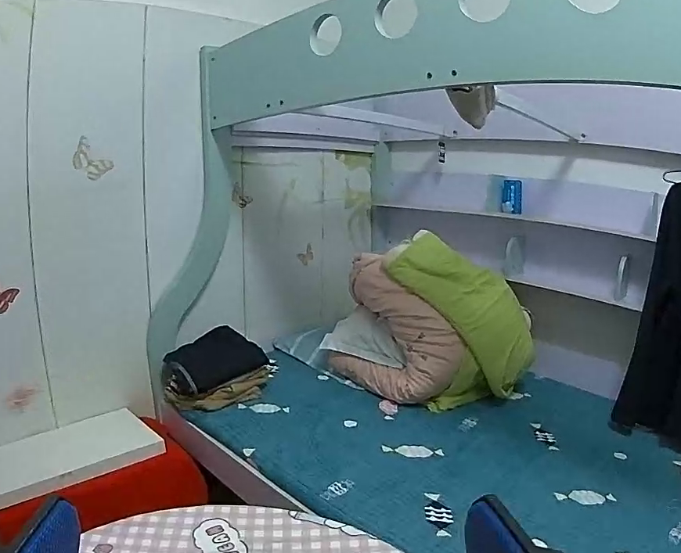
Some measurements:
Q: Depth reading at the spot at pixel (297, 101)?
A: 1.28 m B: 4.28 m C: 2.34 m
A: A
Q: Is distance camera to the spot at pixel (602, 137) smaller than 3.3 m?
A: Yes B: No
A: A
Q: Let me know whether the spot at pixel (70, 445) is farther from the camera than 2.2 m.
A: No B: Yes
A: A
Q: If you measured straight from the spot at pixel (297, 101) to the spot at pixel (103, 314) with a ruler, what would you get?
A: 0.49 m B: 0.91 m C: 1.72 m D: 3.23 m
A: B
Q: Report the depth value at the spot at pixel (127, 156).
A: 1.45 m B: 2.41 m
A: A
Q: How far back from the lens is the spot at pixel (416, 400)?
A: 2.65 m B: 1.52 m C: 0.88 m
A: B
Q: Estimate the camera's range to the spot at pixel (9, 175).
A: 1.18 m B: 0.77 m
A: A
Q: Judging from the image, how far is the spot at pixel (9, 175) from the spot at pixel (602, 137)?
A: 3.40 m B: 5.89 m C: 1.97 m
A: C
